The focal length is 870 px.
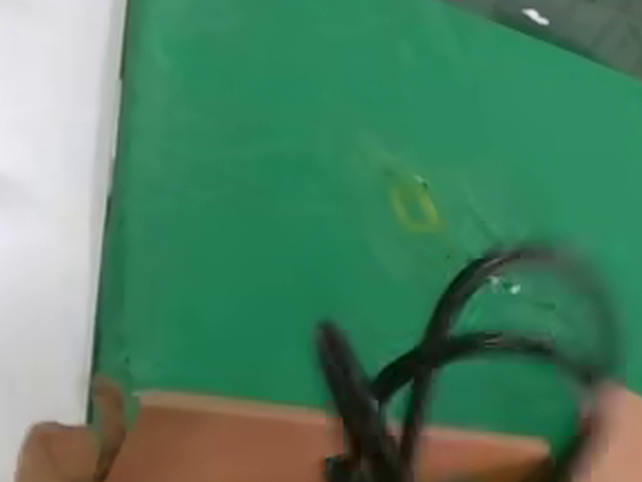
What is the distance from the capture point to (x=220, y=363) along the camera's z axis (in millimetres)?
379

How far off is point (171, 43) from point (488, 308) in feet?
0.795

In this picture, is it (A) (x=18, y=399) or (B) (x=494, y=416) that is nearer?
(A) (x=18, y=399)

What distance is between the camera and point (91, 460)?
0.966 feet

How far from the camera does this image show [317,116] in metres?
0.551

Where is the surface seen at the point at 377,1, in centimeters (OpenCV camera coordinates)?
(4.6, -18.7, 70.2)

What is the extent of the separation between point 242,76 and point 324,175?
87 mm

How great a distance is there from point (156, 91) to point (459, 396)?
0.764 feet

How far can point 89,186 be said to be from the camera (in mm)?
434

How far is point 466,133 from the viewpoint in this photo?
616 mm

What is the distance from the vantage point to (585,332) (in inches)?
19.97

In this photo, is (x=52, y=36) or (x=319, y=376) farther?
(x=52, y=36)

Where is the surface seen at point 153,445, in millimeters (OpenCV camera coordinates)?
(-56, 70, 296)

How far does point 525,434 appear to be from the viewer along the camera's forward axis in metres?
0.427

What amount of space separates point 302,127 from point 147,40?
99mm

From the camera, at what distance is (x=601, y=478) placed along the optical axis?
1.186ft

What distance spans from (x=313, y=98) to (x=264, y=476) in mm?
302

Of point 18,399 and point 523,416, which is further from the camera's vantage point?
point 523,416

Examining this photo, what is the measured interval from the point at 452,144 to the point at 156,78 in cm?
20.4

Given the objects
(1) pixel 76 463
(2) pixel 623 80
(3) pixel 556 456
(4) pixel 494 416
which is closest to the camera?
(1) pixel 76 463

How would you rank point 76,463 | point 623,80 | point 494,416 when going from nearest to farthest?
1. point 76,463
2. point 494,416
3. point 623,80

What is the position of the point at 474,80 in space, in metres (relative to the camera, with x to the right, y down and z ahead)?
(0.120, -0.123, 0.677)

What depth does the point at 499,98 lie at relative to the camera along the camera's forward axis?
67.6 cm
